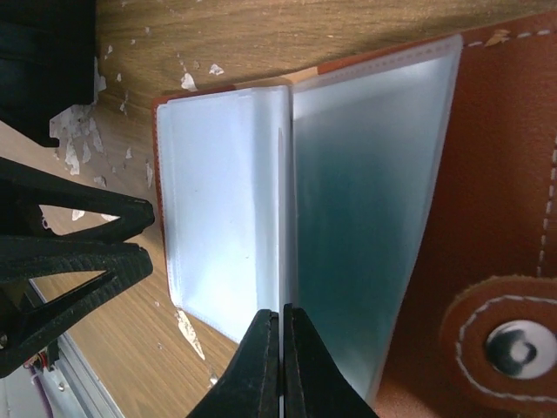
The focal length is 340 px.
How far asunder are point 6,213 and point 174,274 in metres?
0.08

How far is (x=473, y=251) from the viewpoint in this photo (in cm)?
8.3

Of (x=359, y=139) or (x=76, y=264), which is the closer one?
(x=359, y=139)

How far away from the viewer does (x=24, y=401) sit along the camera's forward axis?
52.8cm

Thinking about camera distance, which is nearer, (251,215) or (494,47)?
(494,47)

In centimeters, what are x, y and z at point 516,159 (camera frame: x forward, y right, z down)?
(7.4, 5.2, -1.1)

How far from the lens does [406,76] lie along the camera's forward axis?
85 mm

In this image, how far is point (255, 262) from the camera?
12.6 centimetres

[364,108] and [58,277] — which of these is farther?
[58,277]

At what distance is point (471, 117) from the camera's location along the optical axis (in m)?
0.08

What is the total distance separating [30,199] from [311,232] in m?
0.13

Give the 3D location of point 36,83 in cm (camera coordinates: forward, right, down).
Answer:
(18.5, -13.4, -7.0)

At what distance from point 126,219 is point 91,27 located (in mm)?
119

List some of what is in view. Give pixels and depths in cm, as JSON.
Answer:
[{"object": "snap button", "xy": [518, 346], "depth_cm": 8.0}, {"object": "sleeve", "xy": [365, 226], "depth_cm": 9.9}]

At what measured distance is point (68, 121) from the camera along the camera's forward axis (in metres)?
0.25

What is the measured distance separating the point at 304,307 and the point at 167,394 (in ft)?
0.48

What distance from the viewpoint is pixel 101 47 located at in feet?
0.65

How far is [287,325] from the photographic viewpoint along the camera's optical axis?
8.3 centimetres
